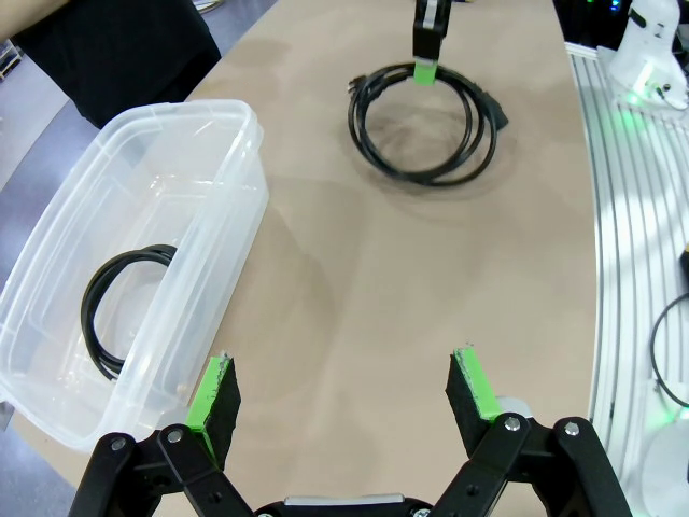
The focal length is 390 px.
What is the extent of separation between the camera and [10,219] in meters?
1.97

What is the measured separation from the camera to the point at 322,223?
40.1 centimetres

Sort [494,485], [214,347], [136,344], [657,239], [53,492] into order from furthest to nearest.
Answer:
[53,492], [657,239], [214,347], [136,344], [494,485]

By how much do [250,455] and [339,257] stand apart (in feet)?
0.66

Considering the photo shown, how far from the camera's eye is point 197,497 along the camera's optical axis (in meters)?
0.07

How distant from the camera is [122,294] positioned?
38.6cm

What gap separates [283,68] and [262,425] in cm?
51.7

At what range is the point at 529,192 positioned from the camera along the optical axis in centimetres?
38.6

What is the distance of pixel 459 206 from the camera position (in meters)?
0.39

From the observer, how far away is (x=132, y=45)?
523mm

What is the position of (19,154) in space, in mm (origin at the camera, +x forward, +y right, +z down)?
(2218, -2557, -874)

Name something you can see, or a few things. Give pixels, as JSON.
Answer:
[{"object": "clear bin", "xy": [221, 243]}]

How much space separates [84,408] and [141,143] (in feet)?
0.99

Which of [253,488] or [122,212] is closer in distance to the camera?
[253,488]

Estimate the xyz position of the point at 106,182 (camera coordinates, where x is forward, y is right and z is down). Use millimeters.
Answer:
(385, -274, -95)

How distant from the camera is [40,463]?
119.6 cm

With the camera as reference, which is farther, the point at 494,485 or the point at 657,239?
the point at 657,239

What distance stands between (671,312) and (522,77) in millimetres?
413
